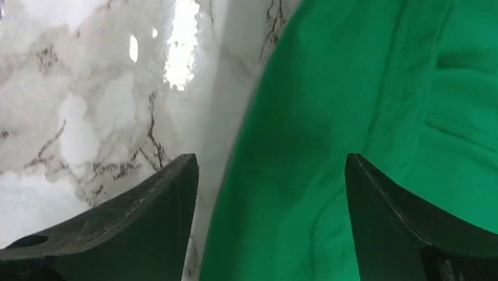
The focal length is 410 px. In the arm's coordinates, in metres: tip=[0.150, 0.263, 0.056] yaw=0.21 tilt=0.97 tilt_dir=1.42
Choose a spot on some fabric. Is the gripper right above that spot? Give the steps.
Fabric: pixel (412, 63)
Going straight down, the gripper lands at: (257, 161)
Gap right in the image ≈ 0.065 m
Gap up in the image ≈ 0.039 m
Image right, in the arm's axes = (cos(yaw), sin(yaw)) = (cos(0.21), sin(0.21)) = (0.978, 0.208)
Image up, in the arm's axes = (-sin(yaw), cos(yaw)) = (-0.208, 0.978)
Move = gap right × image right + gap up × image up = 0.065 × (0.978, 0.208) + 0.039 × (-0.208, 0.978) = (0.055, 0.052) m
Target = tip + move = (0.150, 0.263) + (0.055, 0.052) = (0.205, 0.315) m
Distance to move = √(0.055² + 0.052²) = 0.076 m
Lined up (within 0.02 m)? 0.076 ≥ 0.02, so no
